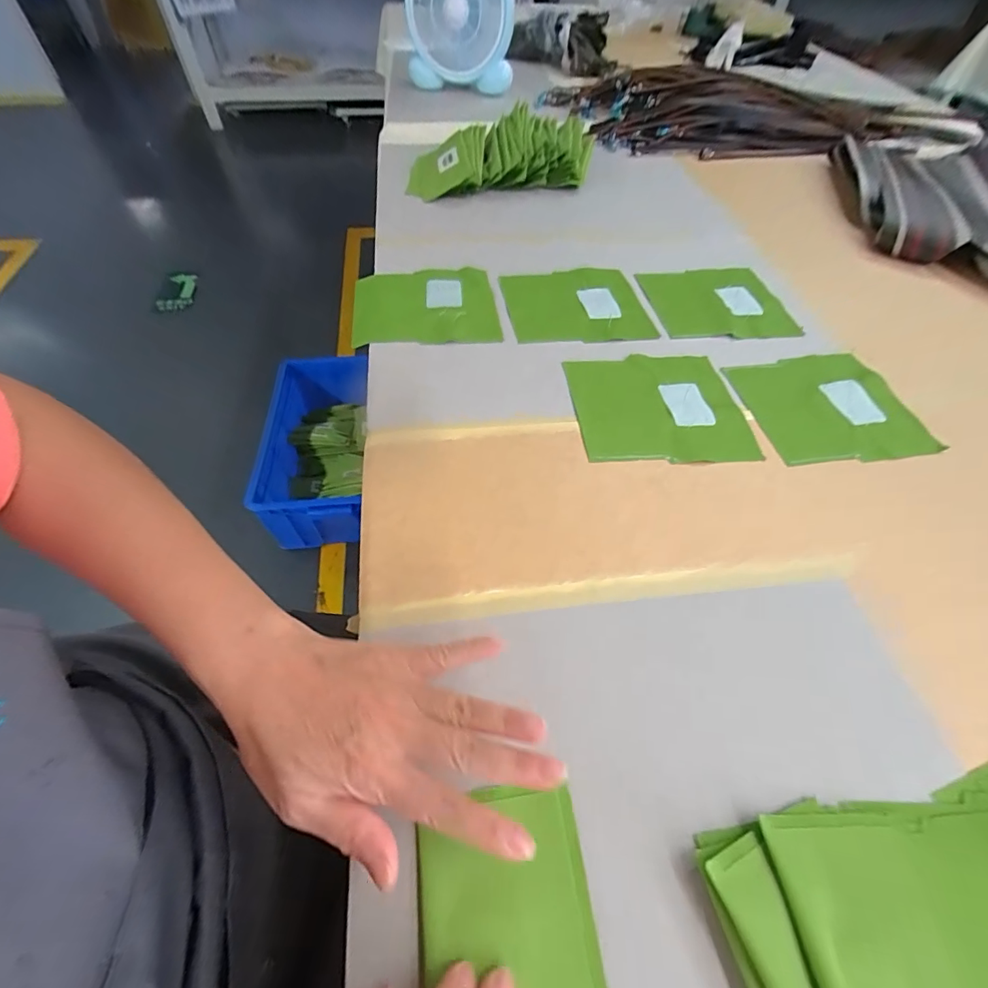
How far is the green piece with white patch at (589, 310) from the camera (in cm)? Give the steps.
Opposite edges: (506, 307), (641, 302)
Actual span ~ 16.4 cm
Span in pixels = sqrt((641 - 506)**2 + (307 - 302)**2) = 135 px
Focal length ~ 460 px
Distance from the camera = focal length * actual span / span in pixels = 460 * 16.4 / 135 = 55.9 cm
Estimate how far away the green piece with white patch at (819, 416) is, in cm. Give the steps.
Opposite edges: (723, 372), (943, 449)
Actual span ~ 24.0 cm
Span in pixels = sqrt((943 - 723)**2 + (449 - 372)**2) = 233 px
Distance from the camera = focal length * actual span / span in pixels = 460 * 24.0 / 233 = 47.4 cm
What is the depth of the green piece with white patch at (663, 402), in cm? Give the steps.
Opposite edges: (575, 416), (747, 417)
Actual span ~ 17.3 cm
Span in pixels = sqrt((747 - 575)**2 + (417 - 416)**2) = 172 px
Distance from the camera = focal length * actual span / span in pixels = 460 * 17.3 / 172 = 46.3 cm
